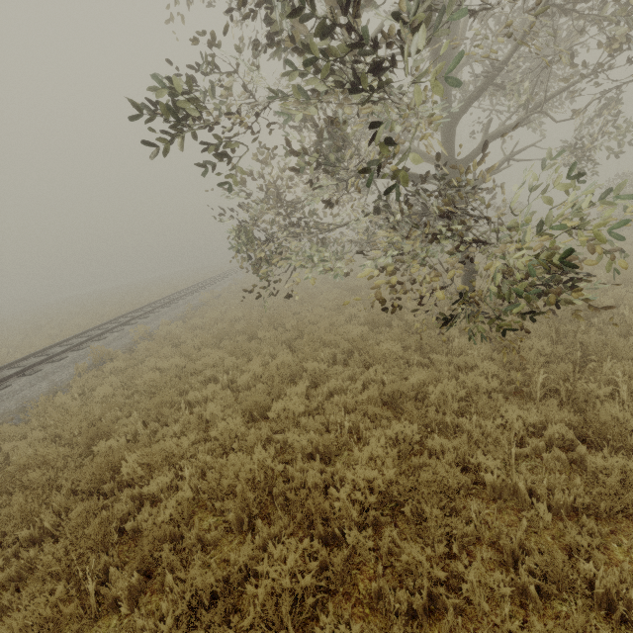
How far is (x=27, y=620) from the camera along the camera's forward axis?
10.0ft

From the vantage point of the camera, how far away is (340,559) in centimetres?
326

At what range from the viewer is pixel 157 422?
23.5ft

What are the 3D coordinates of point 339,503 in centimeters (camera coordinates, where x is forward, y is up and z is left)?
(368, -218, -27)

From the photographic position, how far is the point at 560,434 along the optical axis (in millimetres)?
4543

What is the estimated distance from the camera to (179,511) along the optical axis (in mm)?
4281

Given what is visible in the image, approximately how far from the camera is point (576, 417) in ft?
14.9

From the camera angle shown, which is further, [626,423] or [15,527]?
[15,527]

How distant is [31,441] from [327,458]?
6.56 m

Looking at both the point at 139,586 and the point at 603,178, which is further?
the point at 603,178

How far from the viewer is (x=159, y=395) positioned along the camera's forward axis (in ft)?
25.9

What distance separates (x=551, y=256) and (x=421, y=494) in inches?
125

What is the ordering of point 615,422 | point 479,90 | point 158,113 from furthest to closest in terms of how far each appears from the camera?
point 479,90 → point 615,422 → point 158,113

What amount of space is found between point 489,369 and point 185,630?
5954 mm

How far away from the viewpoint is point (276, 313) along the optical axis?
1487cm

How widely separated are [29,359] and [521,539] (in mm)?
15950

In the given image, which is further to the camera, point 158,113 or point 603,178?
point 603,178

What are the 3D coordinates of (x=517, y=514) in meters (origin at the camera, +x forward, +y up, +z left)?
(3.77, -2.36, -2.40)

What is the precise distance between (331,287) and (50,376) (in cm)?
1211

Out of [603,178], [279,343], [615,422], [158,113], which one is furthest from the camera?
[603,178]

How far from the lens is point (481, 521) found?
377cm

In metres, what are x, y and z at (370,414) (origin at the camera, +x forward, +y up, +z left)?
(5.55, -1.73, -0.95)

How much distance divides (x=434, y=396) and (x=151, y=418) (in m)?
6.00
